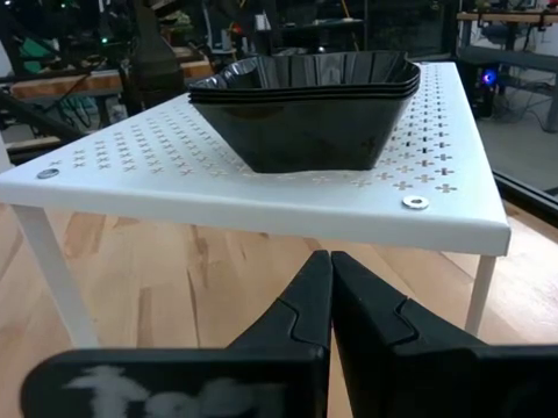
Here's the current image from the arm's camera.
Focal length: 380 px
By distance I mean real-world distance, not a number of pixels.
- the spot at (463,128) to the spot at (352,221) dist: 0.108 meters.
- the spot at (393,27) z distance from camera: 4.573 meters.
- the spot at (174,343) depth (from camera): 0.288 meters.
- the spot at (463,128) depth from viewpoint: 0.196 meters.
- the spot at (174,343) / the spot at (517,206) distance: 0.385 meters.
